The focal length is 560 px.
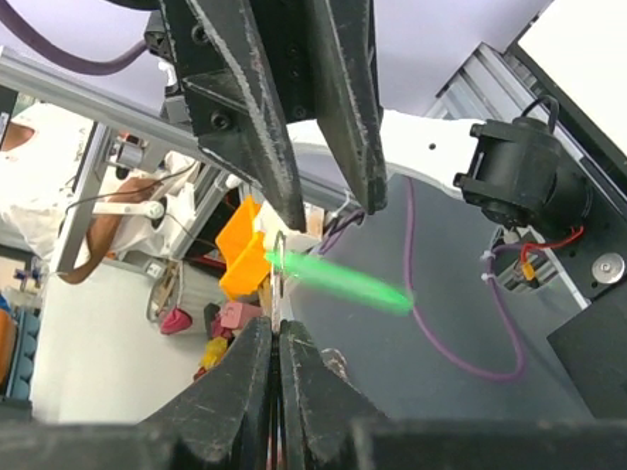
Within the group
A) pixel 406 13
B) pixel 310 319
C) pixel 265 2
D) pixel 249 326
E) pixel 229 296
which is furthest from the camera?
pixel 229 296

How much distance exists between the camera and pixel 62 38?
0.645m

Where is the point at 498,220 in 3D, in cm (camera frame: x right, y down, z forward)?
(17.5, -1.4, 53.9)

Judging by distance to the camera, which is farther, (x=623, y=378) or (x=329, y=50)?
(x=623, y=378)

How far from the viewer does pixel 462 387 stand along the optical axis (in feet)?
2.047

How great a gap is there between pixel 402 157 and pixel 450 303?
0.768 feet

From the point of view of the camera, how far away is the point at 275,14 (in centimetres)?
19.3

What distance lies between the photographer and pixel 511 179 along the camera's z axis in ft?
1.587

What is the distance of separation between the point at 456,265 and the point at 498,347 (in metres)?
0.122

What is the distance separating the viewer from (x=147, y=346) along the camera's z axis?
104.13 inches

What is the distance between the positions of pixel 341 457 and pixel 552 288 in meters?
0.582

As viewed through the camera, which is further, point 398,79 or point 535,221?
point 398,79

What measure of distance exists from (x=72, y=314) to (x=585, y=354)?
2.471 metres

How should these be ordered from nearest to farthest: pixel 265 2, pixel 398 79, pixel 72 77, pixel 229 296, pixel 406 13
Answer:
pixel 265 2
pixel 72 77
pixel 406 13
pixel 398 79
pixel 229 296

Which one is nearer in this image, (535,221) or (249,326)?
(249,326)

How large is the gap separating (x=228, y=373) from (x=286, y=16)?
0.452ft

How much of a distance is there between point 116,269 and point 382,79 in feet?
7.947

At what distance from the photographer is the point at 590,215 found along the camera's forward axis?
552mm

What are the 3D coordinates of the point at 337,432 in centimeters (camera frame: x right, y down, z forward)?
(0.3, 2.7, 7.4)

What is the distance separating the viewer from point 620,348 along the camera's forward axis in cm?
49.2

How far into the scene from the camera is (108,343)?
8.328 ft

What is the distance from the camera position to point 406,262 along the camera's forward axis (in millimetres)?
761

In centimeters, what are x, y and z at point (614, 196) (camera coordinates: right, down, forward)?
(28.9, -3.7, 54.8)
